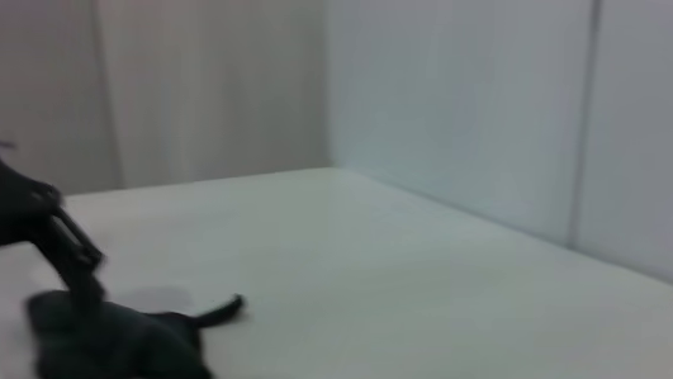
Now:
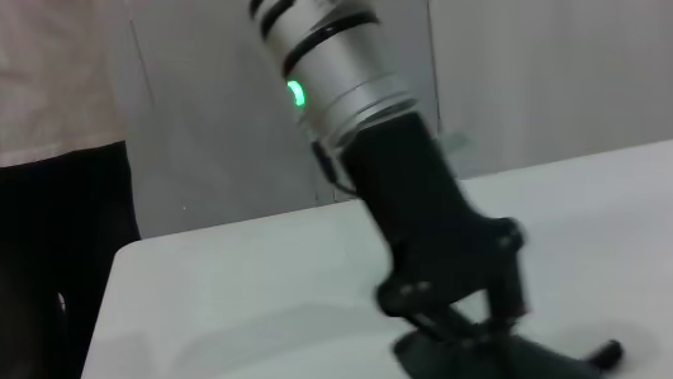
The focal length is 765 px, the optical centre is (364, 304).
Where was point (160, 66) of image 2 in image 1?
out of view
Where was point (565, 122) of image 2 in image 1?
[239, 169]
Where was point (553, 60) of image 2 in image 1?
[225, 113]
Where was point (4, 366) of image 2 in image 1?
out of view
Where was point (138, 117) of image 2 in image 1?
out of view
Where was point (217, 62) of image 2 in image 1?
out of view
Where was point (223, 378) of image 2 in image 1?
out of view
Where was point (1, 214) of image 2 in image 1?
out of view
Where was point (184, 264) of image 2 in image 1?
out of view
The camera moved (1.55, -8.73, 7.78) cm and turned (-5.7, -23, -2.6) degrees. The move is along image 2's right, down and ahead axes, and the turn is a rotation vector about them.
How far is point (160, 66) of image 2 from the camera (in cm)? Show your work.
Same point in image 1: out of view, so can't triangulate
Estimated depth ≈ 186.0 cm
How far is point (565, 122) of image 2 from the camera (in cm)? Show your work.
Same point in image 1: (239, 169)
Lens distortion: small
Corrected for the turn = (239, 169) rotated by (5.7, 23, 2.6) degrees = (560, 86)
Parallax in y = 86 - 122 = -36 px
Pixels from centre = 86 - 304 = -218 px
Depth = (focal length · move down - pixels from centre · move ahead) / parallax = (765 · (-8.73) - (-218) · 7.78) / (-36) = (-6678.45 - (-1696.04)) / (-36) = -4982.41 / (-36) = 138.4 cm
